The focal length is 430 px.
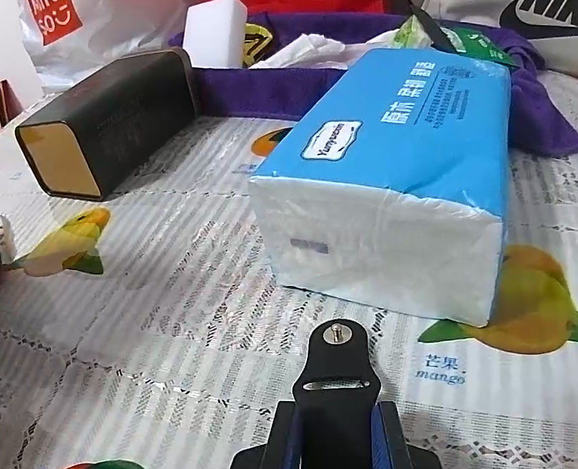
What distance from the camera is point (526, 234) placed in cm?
18.3

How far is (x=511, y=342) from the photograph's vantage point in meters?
0.139

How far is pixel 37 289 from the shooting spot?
207mm

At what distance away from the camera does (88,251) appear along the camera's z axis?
0.741 feet

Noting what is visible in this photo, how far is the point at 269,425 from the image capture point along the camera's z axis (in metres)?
0.131

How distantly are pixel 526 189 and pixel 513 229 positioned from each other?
41mm

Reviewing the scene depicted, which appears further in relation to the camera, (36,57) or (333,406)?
(36,57)

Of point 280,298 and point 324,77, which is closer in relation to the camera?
point 280,298

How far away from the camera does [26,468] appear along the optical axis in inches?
4.99

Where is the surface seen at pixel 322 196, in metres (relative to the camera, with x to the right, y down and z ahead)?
(0.011, -0.012, 0.139)

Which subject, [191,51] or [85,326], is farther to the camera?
[191,51]

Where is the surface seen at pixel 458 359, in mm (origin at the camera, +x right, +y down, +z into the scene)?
(60, 43, 138)

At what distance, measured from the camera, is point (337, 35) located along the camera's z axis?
443 millimetres

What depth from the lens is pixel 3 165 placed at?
1.242 ft

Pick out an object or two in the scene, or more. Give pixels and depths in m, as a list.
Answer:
- tissue pack [397,181]: 0.130 m

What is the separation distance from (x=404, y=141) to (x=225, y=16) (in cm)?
28.0

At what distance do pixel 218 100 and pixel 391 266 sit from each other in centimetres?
23.2
